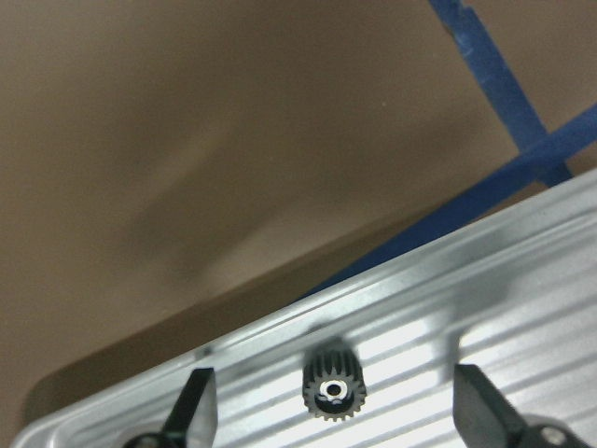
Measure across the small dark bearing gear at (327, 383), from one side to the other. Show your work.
Actual span ≈ 2.0 cm
Edge pixels: (303, 388), (362, 376)
Span in pixels = √((362 − 303)² + (388 − 376)²) = 60 px
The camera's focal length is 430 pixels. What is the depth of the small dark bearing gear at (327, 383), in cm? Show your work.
Depth = focal length × actual span ÷ span in pixels = 430 × 2.0 ÷ 60 = 14.3 cm
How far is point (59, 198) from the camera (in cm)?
15.3
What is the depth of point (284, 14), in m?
0.136
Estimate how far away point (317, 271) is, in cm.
15.2
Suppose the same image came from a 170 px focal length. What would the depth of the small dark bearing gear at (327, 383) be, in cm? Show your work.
Depth = focal length × actual span ÷ span in pixels = 170 × 2.0 ÷ 60 = 5.7 cm
